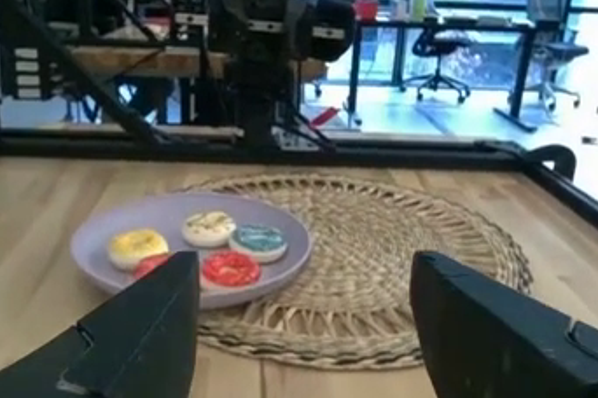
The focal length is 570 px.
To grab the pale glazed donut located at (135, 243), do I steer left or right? left
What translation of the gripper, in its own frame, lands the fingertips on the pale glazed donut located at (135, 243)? 117 millimeters to the left, 155 millimeters down and 328 millimeters forward
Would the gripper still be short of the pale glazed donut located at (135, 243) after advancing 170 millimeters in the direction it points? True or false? true
